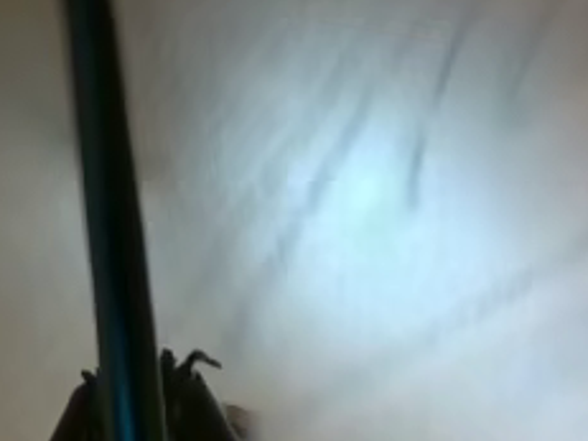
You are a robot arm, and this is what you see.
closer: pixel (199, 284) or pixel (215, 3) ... Pixel (215, 3).
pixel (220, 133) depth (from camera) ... 22.8 centimetres.
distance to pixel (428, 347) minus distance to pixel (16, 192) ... 6.1 centimetres.
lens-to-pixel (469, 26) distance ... 22.4 centimetres.
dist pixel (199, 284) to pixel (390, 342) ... 6.8 centimetres.
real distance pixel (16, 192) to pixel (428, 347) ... 14.3 centimetres.
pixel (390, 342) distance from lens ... 28.3 centimetres.
